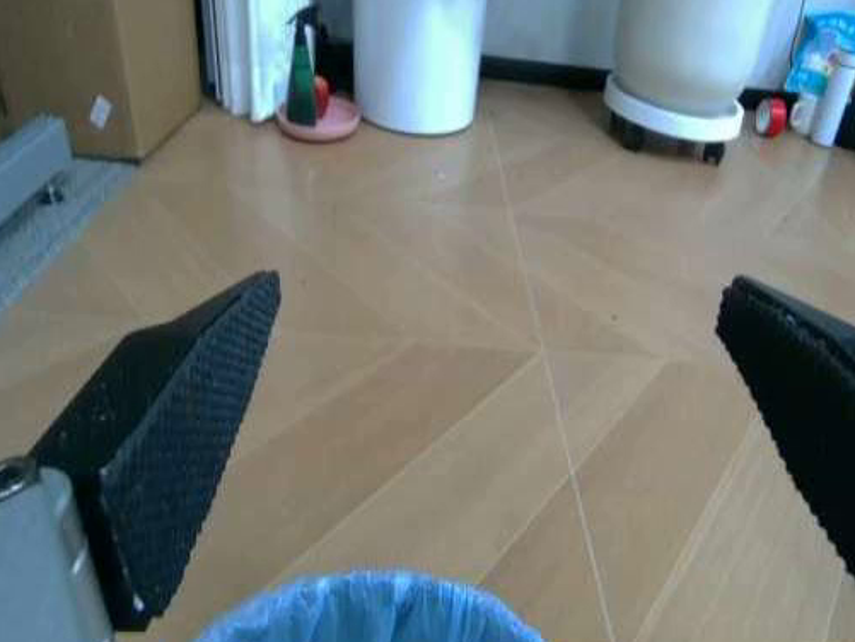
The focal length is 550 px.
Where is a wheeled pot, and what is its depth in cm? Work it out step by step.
Pixel: (702, 2)
Endpoints: (620, 6), (764, 33)
Span in pixels = √((764 − 620)² + (33 − 6)²) = 147 px
True span ≈ 36.9 cm
Depth = focal length × true span / span in pixels = 550 × 36.9 / 147 = 138.1 cm
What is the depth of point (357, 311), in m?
0.89
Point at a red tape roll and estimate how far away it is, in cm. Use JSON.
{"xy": [770, 118], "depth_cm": 177.2}
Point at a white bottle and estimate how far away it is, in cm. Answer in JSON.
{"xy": [837, 101], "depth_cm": 174.6}
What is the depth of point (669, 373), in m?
0.86
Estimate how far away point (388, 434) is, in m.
0.71
